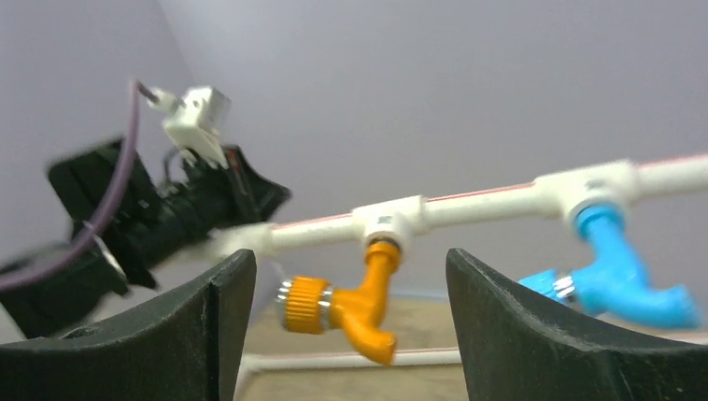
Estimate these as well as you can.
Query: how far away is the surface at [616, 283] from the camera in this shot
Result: 20.6 centimetres.
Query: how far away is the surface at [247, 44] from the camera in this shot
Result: 77.7 centimetres.
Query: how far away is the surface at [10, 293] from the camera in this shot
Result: 29.1 centimetres.
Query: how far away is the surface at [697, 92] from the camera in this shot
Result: 47.6 centimetres.
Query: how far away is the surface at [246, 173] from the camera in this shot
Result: 43.1 centimetres.
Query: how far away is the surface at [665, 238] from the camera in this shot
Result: 56.9 centimetres.
